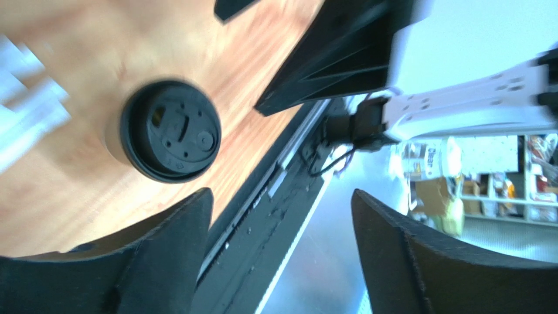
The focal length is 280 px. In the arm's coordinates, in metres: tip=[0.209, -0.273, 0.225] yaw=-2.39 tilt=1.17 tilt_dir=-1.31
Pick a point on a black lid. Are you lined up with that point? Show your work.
Black lid: pixel (169, 123)
Going straight down, the gripper lands at: (125, 186)
Error right in the picture ≈ -0.007 m (measured parallel to the ground, though from here the point appears right of the landing spot)
Error up in the picture ≈ 0.051 m
Picture right, in the arm's axes = (cos(yaw), sin(yaw)) = (cos(-2.39), sin(-2.39)) = (-0.731, -0.683)
Picture up, in the arm's axes = (-sin(yaw), cos(yaw)) = (0.683, -0.731)
Move = error right * picture right + error up * picture up = -0.007 * (-0.731, -0.683) + 0.051 * (0.683, -0.731) = (0.040, -0.032) m
Goal = tip + move = (0.209, -0.273) + (0.040, -0.032) = (0.249, -0.305) m
Length of the move = sqrt(0.040^2 + (-0.032)^2) = 0.051 m
Lined up (within 0.02 m)? 0.051 >= 0.02, so no
